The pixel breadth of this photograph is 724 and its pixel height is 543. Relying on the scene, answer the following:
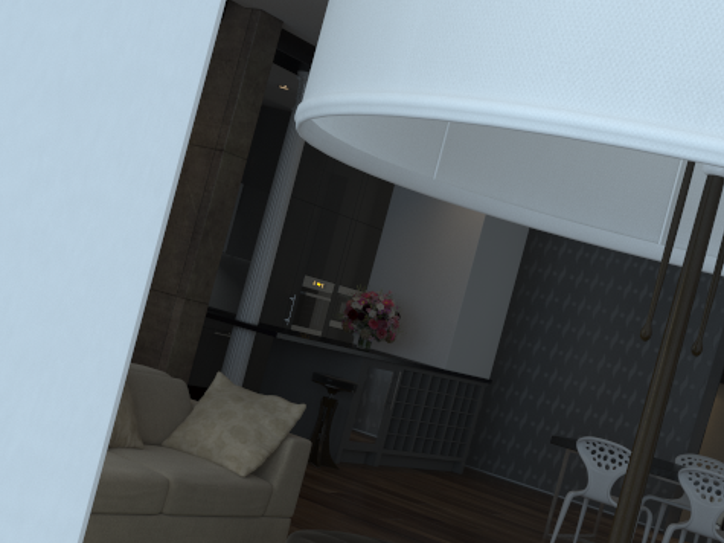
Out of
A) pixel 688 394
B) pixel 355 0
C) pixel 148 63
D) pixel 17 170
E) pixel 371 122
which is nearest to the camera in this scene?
pixel 17 170

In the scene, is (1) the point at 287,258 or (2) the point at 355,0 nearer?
(2) the point at 355,0

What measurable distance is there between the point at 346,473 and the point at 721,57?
32.3ft

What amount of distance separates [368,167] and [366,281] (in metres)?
13.8

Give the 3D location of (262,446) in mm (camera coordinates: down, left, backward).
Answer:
(794, 451, -6131)

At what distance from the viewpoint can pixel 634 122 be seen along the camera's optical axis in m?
0.83

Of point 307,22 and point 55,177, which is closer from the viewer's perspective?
point 55,177

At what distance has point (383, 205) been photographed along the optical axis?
49.5ft

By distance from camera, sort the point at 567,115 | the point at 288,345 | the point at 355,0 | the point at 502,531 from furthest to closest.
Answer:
1. the point at 288,345
2. the point at 502,531
3. the point at 355,0
4. the point at 567,115

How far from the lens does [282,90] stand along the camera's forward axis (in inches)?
483

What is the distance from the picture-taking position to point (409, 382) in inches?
464

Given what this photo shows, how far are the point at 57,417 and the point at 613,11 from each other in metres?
0.65

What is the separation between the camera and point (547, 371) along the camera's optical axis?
44.7 ft

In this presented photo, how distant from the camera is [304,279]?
46.2 feet

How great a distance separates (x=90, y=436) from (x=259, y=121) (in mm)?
13431

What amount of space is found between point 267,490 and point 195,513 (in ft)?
1.66

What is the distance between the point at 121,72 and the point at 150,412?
19.8ft

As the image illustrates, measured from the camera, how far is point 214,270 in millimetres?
9054

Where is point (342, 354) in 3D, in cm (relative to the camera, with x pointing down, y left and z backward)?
(68, 17, -1113)

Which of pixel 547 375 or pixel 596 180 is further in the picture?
pixel 547 375

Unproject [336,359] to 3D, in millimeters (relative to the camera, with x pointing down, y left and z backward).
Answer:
(722, 218, -11155)

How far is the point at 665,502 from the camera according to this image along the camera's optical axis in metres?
10.5

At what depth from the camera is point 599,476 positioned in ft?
30.1
